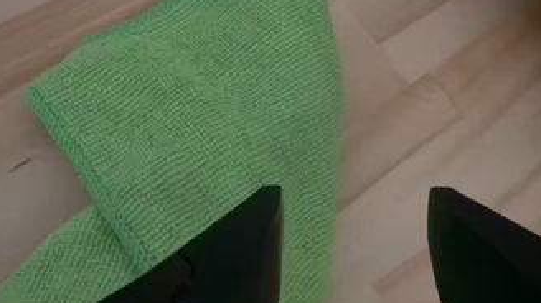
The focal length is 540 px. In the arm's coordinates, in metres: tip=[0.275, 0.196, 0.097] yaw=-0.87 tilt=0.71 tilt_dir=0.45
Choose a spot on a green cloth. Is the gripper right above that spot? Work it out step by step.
Green cloth: pixel (211, 137)
Going straight down, the gripper lands at: (295, 256)
Error right in the image ≈ -0.031 m
Error up in the image ≈ 0.038 m
Image right, in the arm's axes = (cos(yaw), sin(yaw)) = (cos(-0.87), sin(-0.87)) = (0.645, -0.764)
Image up, in the arm's axes = (-sin(yaw), cos(yaw)) = (0.764, 0.645)
Move = error right · image right + error up · image up = -0.031 · (0.645, -0.764) + 0.038 · (0.764, 0.645) = (0.009, 0.048) m
New position = tip + move = (0.275, 0.196) + (0.009, 0.048) = (0.284, 0.244) m
Distance to move = √(0.009² + 0.048²) = 0.049 m
Lined up (within 0.02 m)? 0.049 ≥ 0.02, so no
